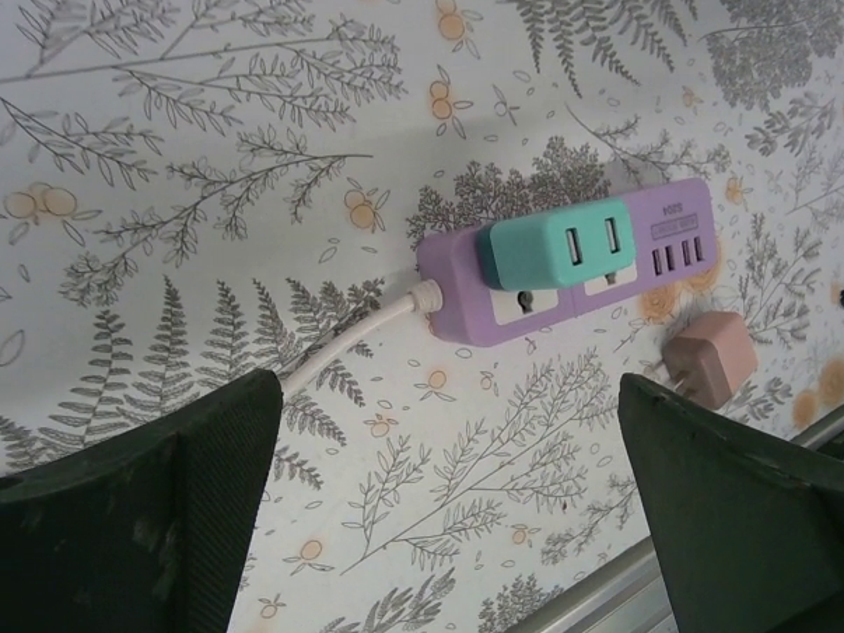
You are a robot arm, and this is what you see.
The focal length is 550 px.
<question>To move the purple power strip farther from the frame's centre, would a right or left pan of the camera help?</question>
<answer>left</answer>
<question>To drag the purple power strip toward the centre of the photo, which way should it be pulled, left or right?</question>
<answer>left</answer>
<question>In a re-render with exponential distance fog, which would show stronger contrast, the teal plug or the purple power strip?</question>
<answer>the teal plug</answer>
